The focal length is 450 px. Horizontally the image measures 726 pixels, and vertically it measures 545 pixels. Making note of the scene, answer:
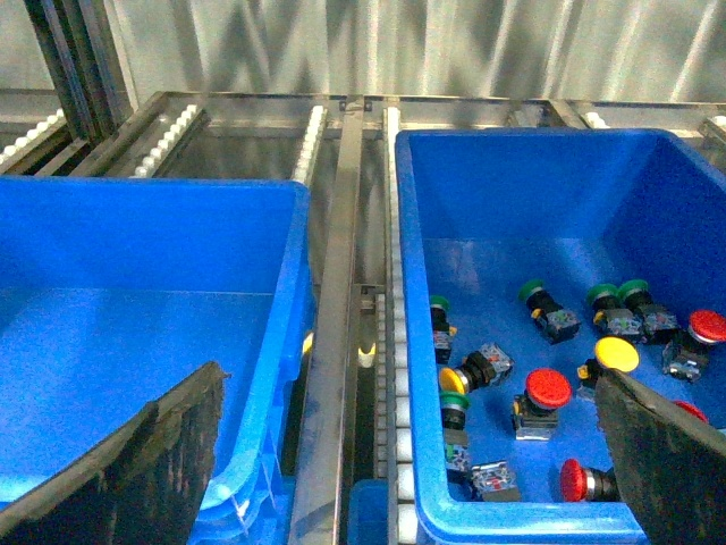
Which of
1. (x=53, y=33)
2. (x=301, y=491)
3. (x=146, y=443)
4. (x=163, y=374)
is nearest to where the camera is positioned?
(x=146, y=443)

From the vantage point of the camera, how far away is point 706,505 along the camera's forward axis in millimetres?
72

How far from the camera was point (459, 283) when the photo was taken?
2.111ft

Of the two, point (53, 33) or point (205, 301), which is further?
point (53, 33)

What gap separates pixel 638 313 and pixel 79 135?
3.382 ft

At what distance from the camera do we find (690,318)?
0.487 m

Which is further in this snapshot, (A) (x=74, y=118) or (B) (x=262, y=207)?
(A) (x=74, y=118)

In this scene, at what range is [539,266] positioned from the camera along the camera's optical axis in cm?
67.1

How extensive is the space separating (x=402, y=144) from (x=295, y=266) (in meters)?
0.291

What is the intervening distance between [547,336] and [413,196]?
0.775 ft

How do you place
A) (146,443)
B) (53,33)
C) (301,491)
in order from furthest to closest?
1. (53,33)
2. (301,491)
3. (146,443)

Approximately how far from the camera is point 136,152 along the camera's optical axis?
899 millimetres

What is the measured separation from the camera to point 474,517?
245mm

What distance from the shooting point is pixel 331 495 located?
0.361m

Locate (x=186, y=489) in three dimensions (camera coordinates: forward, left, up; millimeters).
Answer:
(85, 33, -40)

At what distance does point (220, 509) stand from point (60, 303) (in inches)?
18.77

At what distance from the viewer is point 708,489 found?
71 millimetres

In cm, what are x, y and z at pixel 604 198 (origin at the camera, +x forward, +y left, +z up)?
(66.6, -35.8, 12.0)

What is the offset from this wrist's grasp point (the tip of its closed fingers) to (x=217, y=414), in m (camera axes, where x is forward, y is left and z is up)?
(-0.004, 0.040, -0.008)

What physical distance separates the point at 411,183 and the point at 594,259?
32.8cm

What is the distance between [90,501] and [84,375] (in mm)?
528

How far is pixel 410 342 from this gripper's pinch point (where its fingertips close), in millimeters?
256

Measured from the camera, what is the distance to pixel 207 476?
0.094m

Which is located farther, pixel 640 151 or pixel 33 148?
pixel 33 148

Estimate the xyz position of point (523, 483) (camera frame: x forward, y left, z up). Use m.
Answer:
(0.411, -0.147, -0.186)

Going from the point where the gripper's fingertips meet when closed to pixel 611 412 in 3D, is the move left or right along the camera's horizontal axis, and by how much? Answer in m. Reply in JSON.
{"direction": "right", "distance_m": 0.043}

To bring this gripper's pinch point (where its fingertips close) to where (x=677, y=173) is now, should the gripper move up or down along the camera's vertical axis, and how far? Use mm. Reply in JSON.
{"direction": "up", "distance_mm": 154}
